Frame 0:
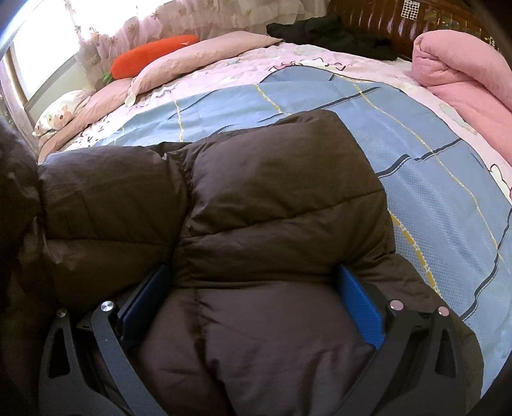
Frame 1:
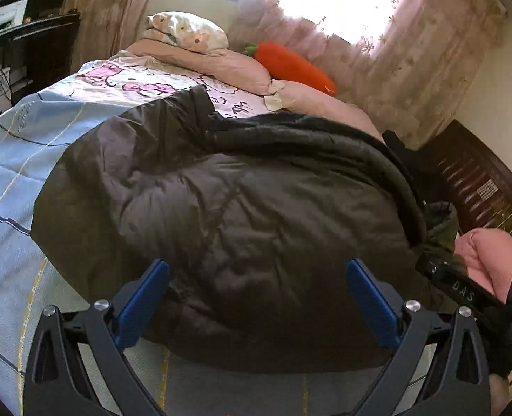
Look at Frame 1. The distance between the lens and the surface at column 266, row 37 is 0.877 m.
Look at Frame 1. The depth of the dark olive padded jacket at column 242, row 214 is 0.163 m.
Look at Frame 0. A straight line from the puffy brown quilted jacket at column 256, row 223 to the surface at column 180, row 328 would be 0.064 m long.
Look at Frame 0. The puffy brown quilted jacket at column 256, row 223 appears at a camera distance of 0.099 m.
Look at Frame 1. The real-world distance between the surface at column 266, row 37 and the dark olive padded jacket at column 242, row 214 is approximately 1.156 m.
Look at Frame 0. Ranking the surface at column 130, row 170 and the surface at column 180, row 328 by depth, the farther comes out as the surface at column 130, row 170.
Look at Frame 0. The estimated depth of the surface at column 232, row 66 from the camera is 0.514 m.
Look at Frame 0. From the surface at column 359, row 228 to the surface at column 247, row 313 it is 0.073 m.
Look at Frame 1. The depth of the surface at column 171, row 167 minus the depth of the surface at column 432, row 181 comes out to -0.597 m.
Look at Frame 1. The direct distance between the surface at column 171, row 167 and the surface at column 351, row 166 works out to 0.170 m.
